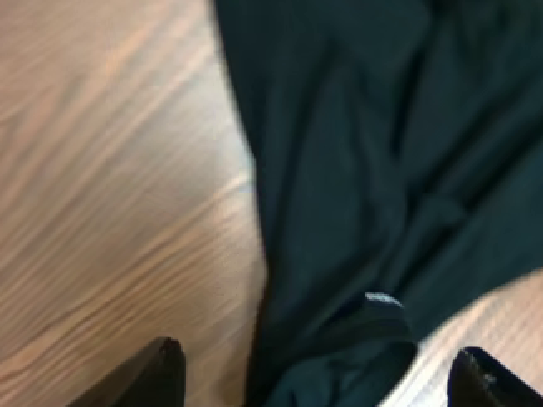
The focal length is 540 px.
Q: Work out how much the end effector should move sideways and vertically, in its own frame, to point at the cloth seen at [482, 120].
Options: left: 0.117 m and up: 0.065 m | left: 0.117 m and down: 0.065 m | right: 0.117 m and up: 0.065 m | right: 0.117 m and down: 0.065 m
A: right: 0.117 m and down: 0.065 m
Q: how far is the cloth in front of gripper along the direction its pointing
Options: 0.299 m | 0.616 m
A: 0.299 m
